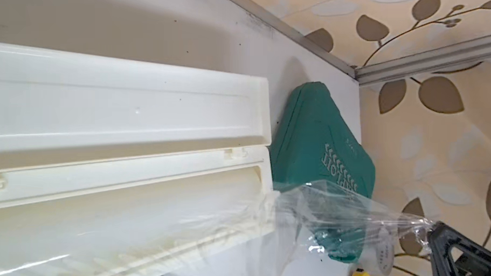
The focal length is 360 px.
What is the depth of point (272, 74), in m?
0.58
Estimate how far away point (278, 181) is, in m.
0.49
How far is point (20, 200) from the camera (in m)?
0.23
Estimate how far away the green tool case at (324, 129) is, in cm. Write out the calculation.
Actual size ≈ 13.6 cm
Opposite edges: (321, 179), (328, 91)
Size in the image = √((328 - 321)² + (179 - 91)²) = 88 px
Distance from the camera = focal length · actual size / size in the image = 360 · 13.6 / 88 = 55.6 cm
